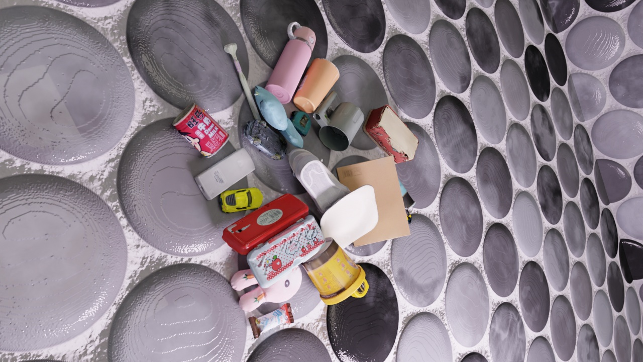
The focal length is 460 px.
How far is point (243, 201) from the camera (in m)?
0.955
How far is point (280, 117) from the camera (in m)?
1.001
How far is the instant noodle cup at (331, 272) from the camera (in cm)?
105.7
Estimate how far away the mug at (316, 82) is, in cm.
112.9
